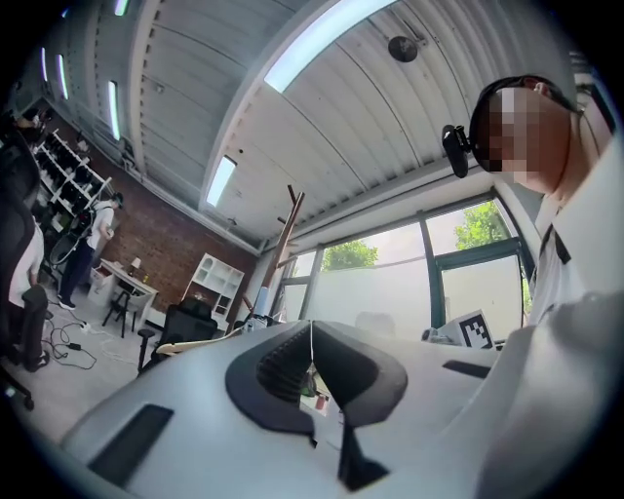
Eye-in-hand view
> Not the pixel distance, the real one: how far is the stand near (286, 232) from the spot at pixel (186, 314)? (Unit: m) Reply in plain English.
The real-world distance between the stand near (286, 232) and the spot at pixel (186, 314) is approximately 1.42 metres.
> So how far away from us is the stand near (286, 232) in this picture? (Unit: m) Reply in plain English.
The depth of the stand near (286, 232) is 0.61 metres.
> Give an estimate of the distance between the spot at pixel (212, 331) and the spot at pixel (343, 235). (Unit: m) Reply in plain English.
The segment joining the spot at pixel (212, 331) and the spot at pixel (343, 235) has a length of 2.21 metres.
